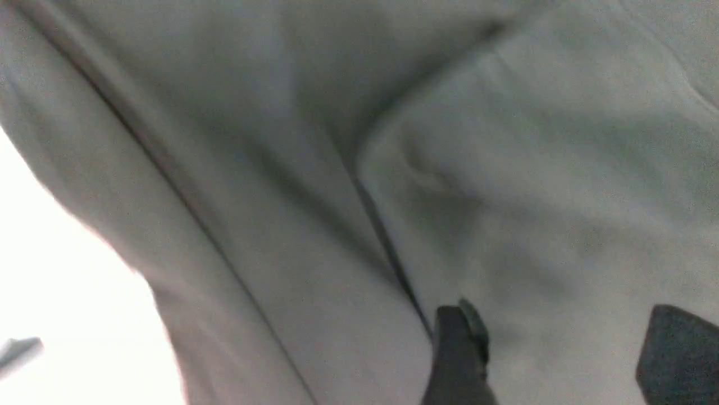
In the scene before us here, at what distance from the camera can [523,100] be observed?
7.62 inches

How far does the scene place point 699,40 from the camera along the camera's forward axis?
0.188 meters

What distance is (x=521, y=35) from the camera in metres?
0.191

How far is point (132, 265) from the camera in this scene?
20.4 centimetres

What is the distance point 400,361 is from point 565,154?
10.8 cm

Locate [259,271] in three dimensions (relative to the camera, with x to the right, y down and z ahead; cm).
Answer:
(-4.4, 2.4, 20.4)

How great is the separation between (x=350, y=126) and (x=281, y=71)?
0.109 ft

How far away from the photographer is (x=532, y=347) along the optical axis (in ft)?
0.692

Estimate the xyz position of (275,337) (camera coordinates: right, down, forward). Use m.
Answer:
(-0.039, 0.052, 0.211)

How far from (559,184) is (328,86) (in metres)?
0.096

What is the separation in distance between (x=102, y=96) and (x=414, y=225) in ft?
0.423

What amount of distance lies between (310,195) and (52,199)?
0.330ft

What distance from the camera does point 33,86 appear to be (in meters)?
0.189

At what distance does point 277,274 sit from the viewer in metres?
0.204

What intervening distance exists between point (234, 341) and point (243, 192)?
63 mm

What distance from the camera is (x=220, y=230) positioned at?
0.202 meters

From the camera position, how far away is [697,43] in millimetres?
188

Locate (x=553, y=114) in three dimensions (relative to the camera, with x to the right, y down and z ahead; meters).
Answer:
(0.070, -0.037, 0.195)
